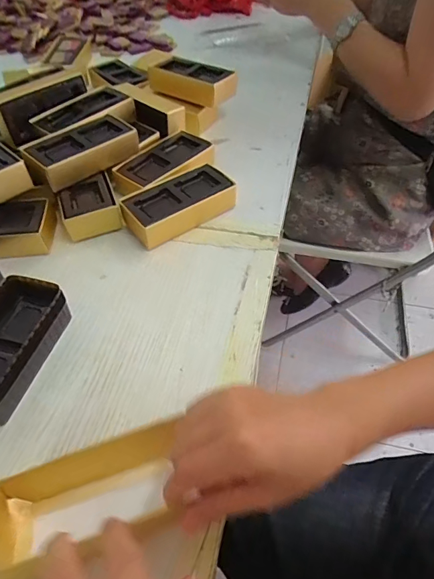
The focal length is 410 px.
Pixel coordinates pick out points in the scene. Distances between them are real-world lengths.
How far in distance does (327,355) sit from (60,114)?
921mm

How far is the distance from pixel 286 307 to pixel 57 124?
0.827m

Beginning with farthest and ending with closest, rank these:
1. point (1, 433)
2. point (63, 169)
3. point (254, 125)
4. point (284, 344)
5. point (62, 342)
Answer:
point (284, 344)
point (254, 125)
point (63, 169)
point (62, 342)
point (1, 433)

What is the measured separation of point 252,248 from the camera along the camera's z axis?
42.5 cm

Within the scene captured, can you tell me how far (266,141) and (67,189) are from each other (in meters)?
0.269

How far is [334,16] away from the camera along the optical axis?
65.5 cm

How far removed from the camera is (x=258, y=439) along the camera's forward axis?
0.219 meters

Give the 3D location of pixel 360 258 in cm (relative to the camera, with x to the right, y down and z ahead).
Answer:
(29.6, -6.4, 84.8)

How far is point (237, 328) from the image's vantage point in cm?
36.3

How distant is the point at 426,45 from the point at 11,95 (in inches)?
22.43

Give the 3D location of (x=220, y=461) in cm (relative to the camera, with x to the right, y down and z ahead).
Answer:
(0.2, 9.1, 21.8)

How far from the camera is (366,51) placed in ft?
2.093

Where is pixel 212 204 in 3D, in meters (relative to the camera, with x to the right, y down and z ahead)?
(-0.005, -0.094, 0.457)

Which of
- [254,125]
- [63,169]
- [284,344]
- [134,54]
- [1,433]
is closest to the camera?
[1,433]

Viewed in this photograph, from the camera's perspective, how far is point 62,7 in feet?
2.873

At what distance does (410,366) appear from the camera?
298 mm

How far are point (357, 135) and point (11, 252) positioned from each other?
0.636 m

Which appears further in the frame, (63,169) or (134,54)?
(134,54)

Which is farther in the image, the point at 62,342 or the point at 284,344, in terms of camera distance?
the point at 284,344

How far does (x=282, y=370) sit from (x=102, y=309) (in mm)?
869

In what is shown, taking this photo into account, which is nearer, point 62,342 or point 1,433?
point 1,433

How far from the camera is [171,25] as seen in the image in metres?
0.839

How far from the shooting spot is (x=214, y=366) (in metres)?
0.342
